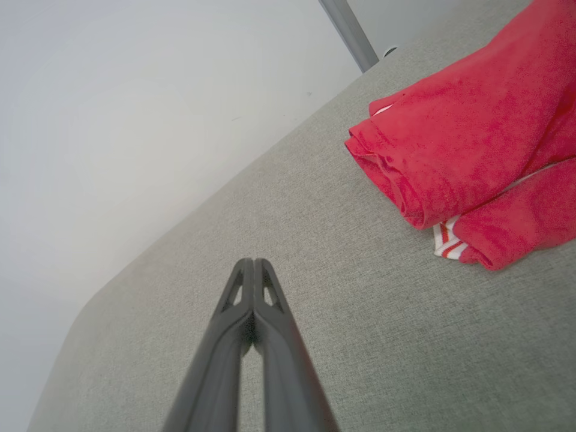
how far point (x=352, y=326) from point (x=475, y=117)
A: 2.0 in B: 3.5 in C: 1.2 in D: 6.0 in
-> D
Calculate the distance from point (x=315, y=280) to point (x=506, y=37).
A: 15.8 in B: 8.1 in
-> B
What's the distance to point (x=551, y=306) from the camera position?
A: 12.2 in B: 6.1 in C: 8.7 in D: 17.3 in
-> B
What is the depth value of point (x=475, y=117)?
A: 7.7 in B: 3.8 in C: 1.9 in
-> A
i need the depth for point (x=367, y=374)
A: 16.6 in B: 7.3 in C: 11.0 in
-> B
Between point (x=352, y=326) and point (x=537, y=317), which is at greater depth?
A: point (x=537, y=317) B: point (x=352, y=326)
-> B
